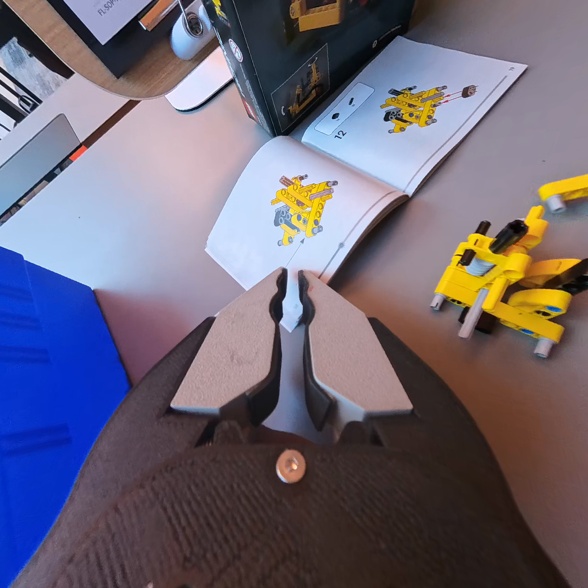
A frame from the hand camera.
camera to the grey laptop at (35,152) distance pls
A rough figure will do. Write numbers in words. thirty-two centimetres
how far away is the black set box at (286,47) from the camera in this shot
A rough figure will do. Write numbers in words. sixteen centimetres
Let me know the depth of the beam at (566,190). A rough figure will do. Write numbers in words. thirteen centimetres
